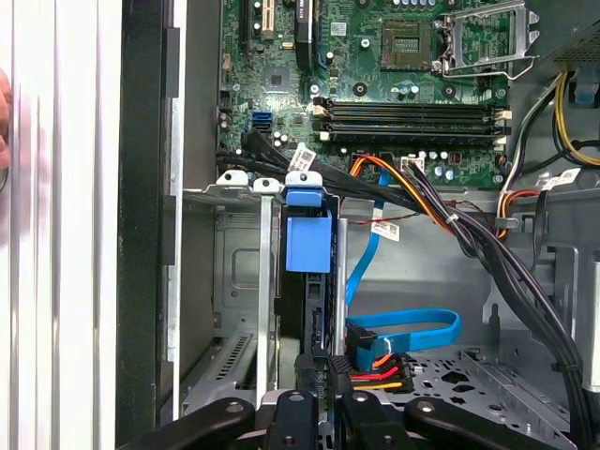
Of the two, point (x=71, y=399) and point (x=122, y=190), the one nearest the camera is point (x=122, y=190).
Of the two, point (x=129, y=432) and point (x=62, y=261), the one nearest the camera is point (x=129, y=432).
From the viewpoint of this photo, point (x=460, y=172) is 0.315 m away.
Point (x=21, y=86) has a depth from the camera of 0.345 m.
